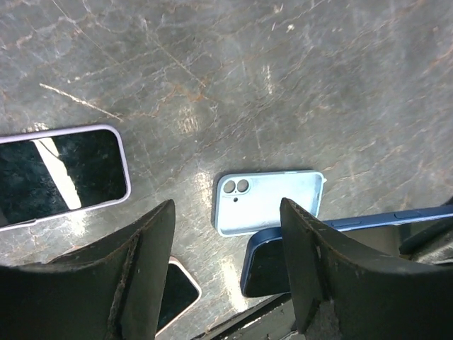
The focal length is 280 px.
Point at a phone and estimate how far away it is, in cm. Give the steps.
Pixel: (57, 173)
Opposite edges: (53, 130), (66, 213)
Span in the image = sqrt((66 - 53)^2 + (213 - 130)^2) = 84 px
Real span ≈ 7.4 cm
Depth = focal length * real span / span in the image = 280 * 7.4 / 84 = 24.7 cm
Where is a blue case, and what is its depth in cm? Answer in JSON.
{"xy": [419, 215], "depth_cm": 16.2}
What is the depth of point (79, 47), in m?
0.232
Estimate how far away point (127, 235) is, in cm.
9.5
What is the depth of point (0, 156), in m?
0.217
